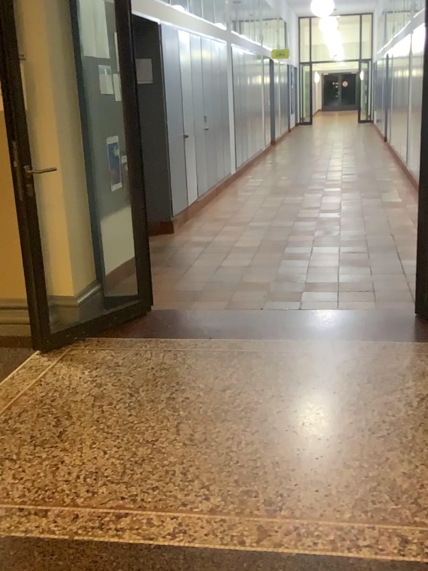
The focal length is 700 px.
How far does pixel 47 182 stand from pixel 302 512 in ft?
8.58

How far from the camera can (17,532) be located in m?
2.43

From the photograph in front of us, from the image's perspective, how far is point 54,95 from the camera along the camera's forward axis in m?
4.16

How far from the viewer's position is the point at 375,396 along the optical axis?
330cm

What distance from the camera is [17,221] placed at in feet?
13.8

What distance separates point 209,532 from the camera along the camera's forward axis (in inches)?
93.7

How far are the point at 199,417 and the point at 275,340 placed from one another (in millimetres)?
996

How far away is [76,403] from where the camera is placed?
3414 millimetres

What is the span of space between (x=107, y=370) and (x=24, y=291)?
0.83 metres

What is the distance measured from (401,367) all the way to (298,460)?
106 centimetres

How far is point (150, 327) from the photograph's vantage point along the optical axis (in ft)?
14.4

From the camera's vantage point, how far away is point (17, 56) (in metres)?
3.88

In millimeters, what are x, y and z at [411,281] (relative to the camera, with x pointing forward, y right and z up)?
(4892, 1388, 29)

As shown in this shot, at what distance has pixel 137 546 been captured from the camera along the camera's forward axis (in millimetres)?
2335

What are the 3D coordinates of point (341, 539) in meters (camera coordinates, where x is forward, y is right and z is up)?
(2.30, 0.42, -0.82)

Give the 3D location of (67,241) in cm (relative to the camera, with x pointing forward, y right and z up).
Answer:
(448, -93, 28)
